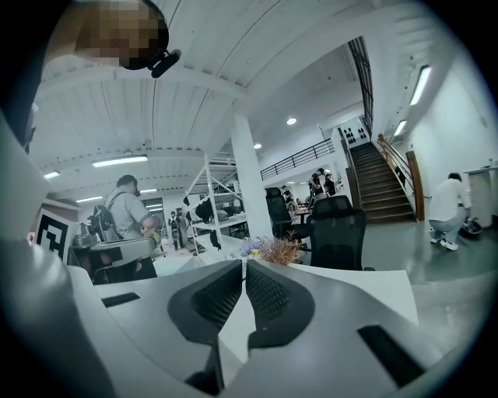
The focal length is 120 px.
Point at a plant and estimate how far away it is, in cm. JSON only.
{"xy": [275, 250], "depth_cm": 50.6}
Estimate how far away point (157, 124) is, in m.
1.459
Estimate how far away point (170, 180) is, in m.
3.788
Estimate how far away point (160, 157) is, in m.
2.095
